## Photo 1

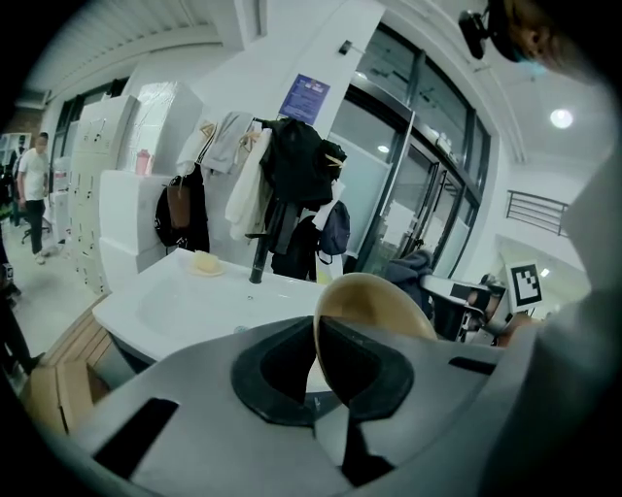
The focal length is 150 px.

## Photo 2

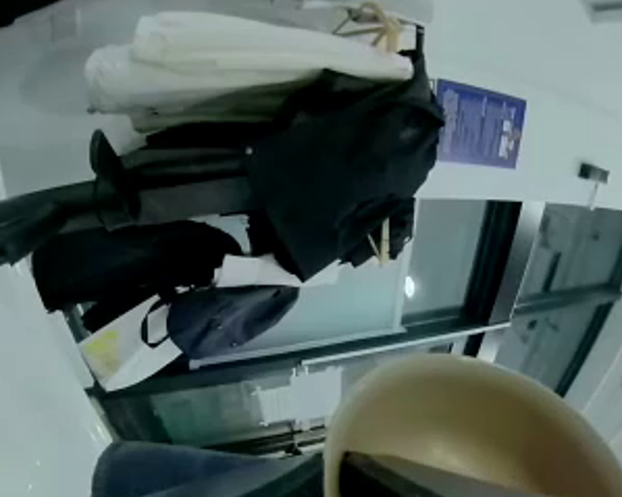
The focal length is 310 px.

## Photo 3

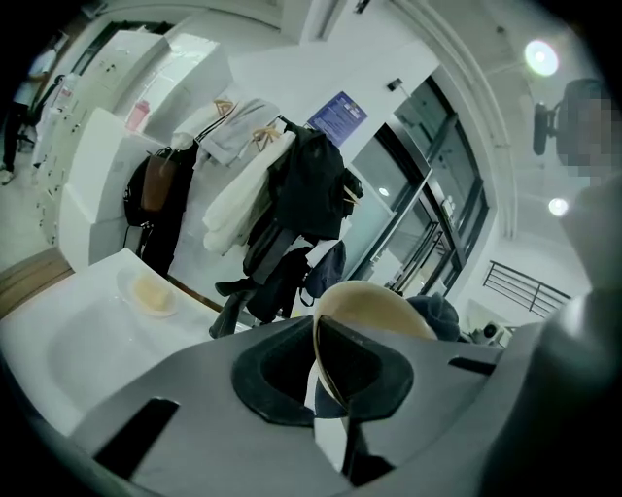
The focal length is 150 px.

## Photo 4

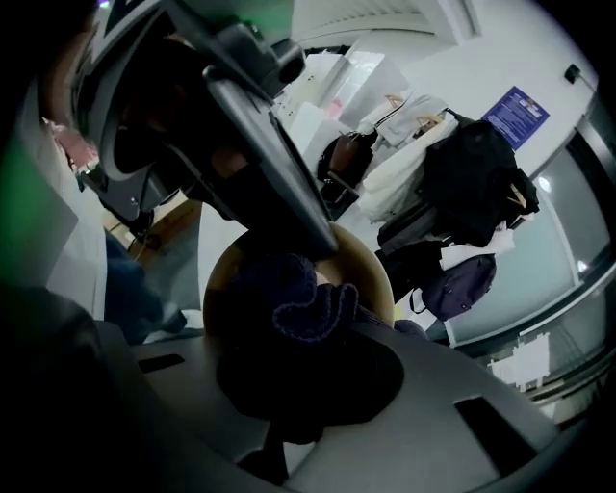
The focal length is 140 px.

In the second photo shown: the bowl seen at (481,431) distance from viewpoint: 11.6 cm
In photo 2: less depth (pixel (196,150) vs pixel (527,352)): pixel (196,150)
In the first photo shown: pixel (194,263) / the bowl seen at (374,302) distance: 54.6 cm
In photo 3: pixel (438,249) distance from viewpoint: 206.9 cm
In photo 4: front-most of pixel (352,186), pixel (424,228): pixel (424,228)
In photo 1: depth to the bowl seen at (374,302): 13.5 cm
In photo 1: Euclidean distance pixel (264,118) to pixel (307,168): 68.1 cm
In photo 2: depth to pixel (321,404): 191.2 cm
